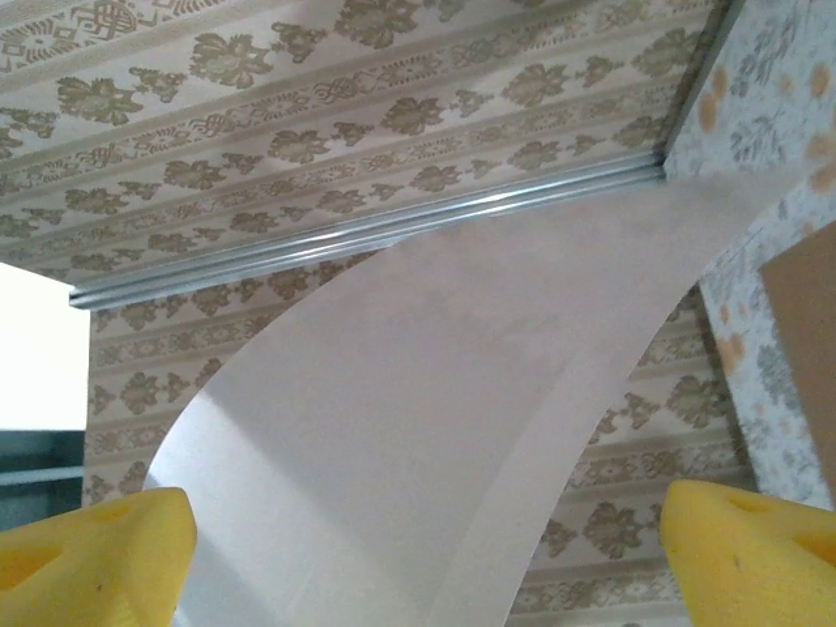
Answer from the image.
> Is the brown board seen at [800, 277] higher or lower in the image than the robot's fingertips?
higher
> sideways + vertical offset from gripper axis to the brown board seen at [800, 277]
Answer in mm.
301 millimetres right / 72 millimetres down
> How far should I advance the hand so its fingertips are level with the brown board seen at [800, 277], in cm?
~30.3 centimetres
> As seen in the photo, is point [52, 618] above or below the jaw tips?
below
